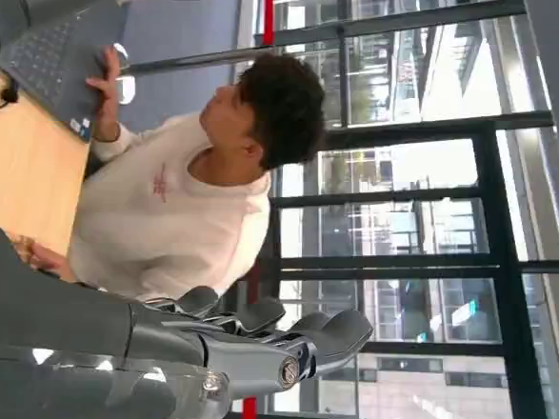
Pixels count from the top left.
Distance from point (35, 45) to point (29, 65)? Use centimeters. ~4.1 centimeters
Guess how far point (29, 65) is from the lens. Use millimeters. Maybe 667 millimeters.
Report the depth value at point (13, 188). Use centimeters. About 63.1 centimeters.
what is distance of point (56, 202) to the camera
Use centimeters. It's 72.7 centimeters away.
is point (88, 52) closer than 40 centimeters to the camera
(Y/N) N
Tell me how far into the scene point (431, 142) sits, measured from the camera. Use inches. The depth is 164.3 inches.
